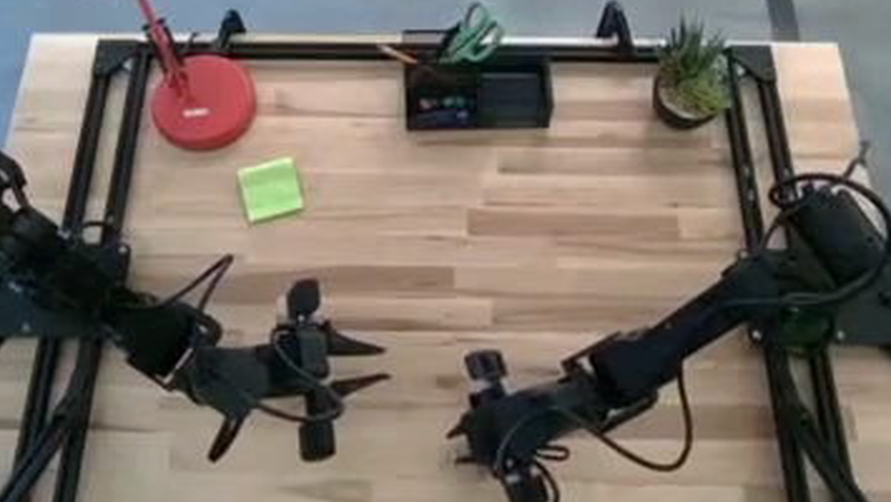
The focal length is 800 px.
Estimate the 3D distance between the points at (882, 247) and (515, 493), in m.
0.444
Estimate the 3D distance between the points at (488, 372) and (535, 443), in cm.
14.6
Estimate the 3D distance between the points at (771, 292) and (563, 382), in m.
0.237
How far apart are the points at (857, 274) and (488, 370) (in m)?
0.402
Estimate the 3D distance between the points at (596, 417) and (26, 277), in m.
0.543
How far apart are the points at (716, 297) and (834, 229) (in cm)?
11.1
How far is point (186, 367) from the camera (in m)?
0.776
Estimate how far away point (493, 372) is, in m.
0.916
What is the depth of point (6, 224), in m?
0.757
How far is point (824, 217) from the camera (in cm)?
66.8
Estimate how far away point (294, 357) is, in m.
0.794
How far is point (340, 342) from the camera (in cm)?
86.6
